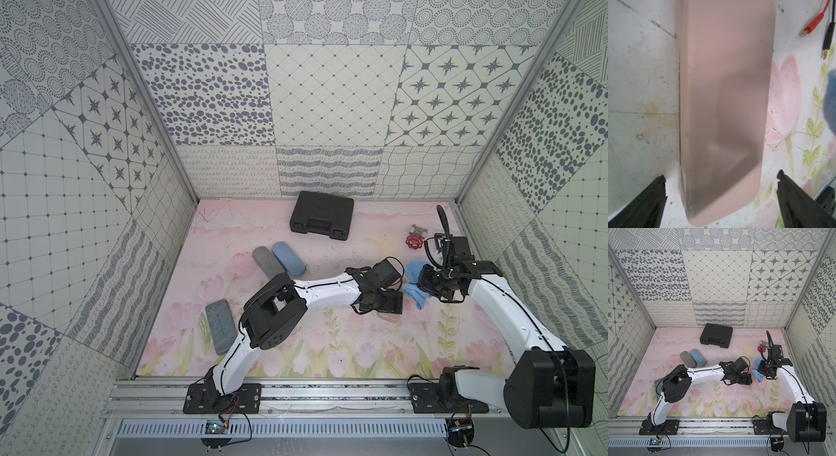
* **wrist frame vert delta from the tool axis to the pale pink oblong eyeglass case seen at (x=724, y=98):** 2.1 in up
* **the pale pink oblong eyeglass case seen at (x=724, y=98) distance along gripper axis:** 0.9 in
